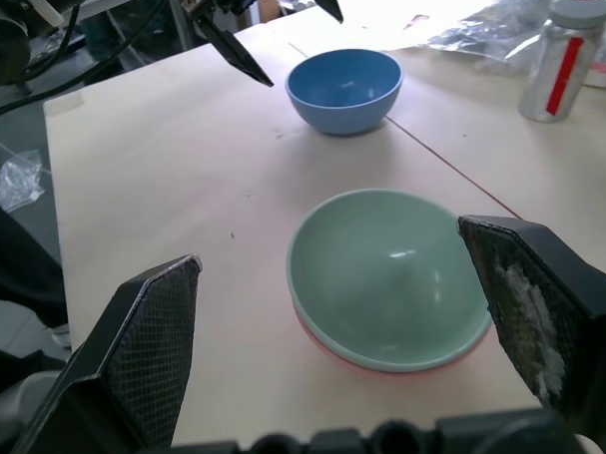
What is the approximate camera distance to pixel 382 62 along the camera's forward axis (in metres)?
0.46

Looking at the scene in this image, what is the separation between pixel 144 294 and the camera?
73 millimetres

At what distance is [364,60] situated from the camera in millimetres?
478

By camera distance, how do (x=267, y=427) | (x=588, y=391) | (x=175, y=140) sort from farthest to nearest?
(x=175, y=140), (x=267, y=427), (x=588, y=391)

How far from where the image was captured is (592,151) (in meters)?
0.40

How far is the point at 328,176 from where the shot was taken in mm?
407

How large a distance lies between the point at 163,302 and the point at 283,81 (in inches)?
20.47

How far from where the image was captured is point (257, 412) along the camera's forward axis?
0.25 metres

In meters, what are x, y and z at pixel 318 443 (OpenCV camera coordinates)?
(0.002, 0.029, 0.052)

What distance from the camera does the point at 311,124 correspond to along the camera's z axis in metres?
0.45

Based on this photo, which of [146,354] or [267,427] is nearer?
[146,354]

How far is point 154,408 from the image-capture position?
70 mm

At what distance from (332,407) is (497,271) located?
0.646 feet

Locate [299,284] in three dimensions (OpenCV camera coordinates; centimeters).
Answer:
(-0.3, 3.8, 25.9)

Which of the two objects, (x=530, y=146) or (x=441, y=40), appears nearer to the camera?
(x=530, y=146)

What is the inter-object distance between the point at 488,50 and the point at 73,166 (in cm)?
52.9

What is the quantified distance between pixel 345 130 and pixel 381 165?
0.191ft

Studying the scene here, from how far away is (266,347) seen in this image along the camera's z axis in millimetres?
279

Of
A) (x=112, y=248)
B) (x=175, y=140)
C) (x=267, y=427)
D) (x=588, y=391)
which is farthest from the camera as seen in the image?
(x=175, y=140)

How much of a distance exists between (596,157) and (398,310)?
0.28 metres

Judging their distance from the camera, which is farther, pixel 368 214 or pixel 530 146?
pixel 530 146

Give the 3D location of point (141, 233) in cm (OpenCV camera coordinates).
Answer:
(-15.7, 0.7, 37.7)

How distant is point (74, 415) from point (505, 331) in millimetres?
80
